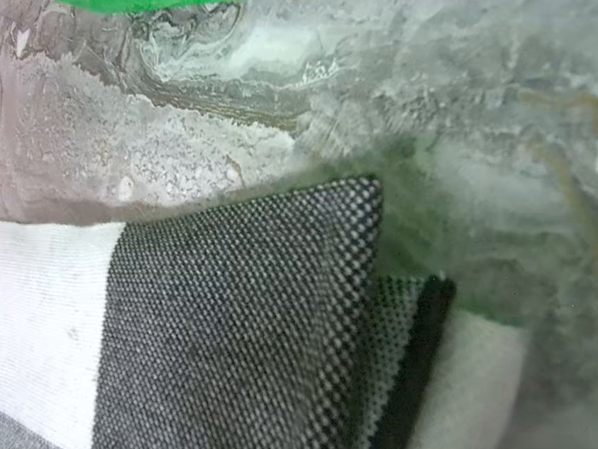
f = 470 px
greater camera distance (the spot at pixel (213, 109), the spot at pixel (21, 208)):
the spot at pixel (21, 208)
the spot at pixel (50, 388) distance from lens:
15.8 centimetres
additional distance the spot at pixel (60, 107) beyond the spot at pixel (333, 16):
11.0 centimetres
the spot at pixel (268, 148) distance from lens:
14.8 centimetres
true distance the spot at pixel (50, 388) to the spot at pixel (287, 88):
12.8 centimetres
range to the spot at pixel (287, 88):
14.7 centimetres
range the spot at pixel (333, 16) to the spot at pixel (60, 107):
18.1 centimetres
